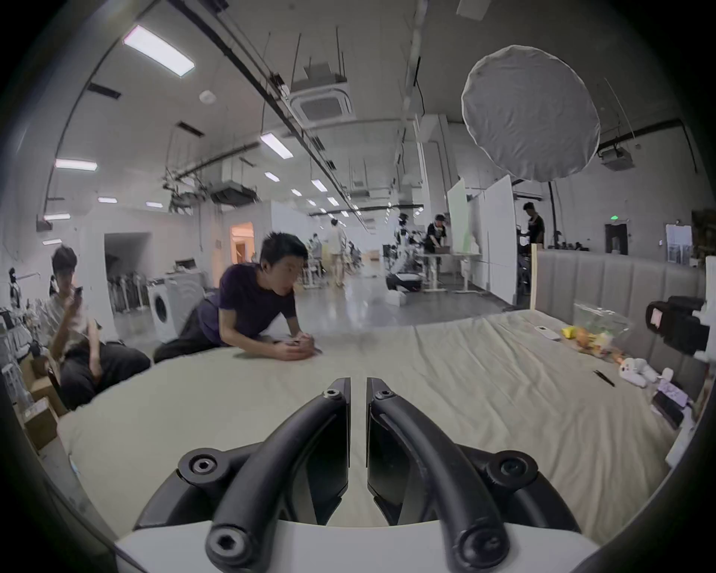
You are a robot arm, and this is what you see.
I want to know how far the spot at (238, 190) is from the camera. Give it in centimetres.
559.1

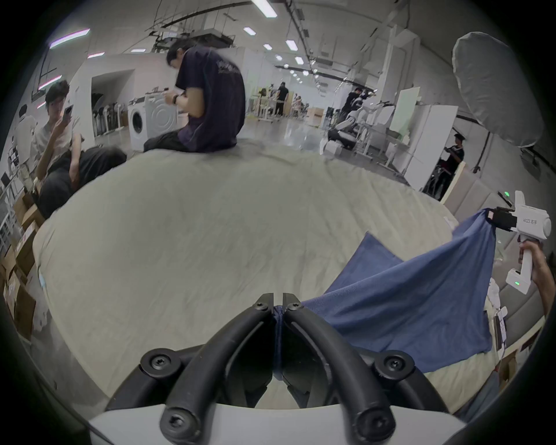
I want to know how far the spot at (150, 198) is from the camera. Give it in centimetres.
36.4

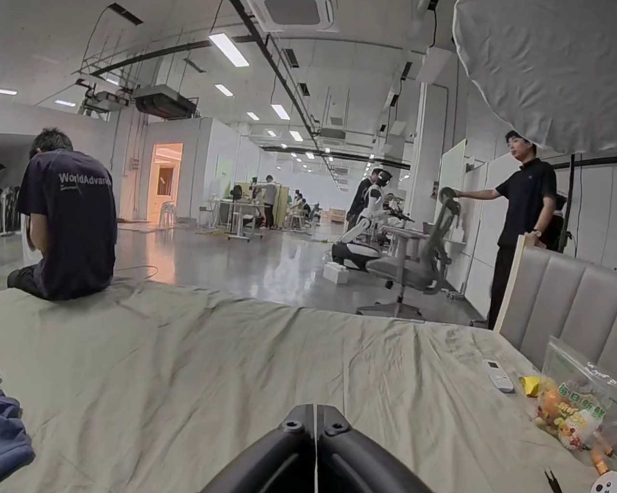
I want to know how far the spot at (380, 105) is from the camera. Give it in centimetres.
681.2

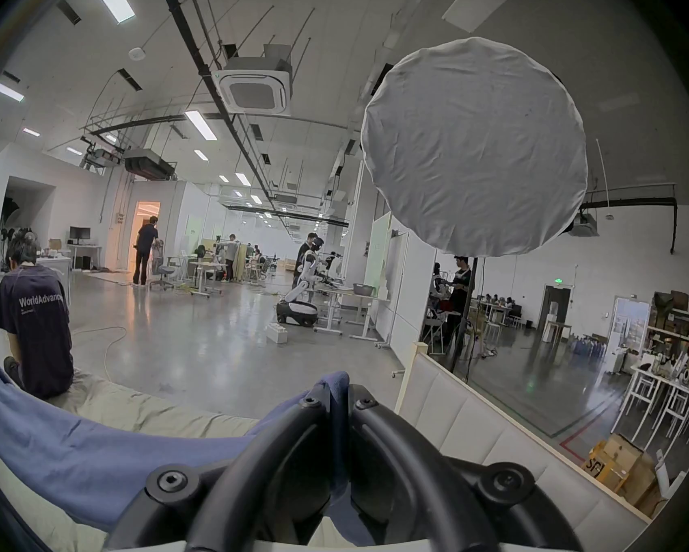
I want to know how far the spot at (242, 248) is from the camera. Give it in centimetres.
624.3

